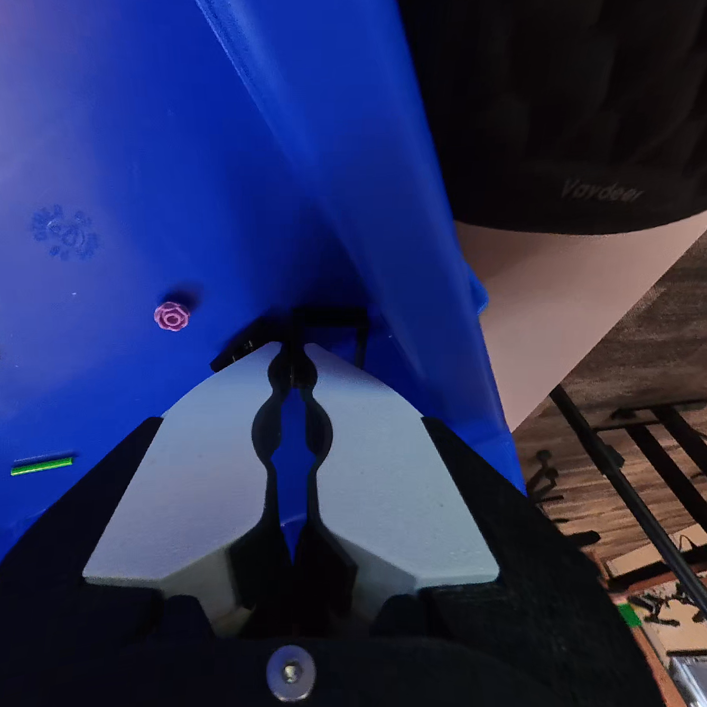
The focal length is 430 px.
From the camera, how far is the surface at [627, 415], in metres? It's roughly 2.197m from the lens.
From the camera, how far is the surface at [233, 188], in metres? It's roughly 0.101m from the lens.
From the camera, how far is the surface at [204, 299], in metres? It's roughly 0.122m from the lens.
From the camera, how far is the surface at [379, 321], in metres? It's roughly 0.147m from the lens.
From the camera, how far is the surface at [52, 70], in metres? It's roughly 0.074m from the lens.
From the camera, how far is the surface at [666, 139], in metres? It's roughly 0.113m from the lens.
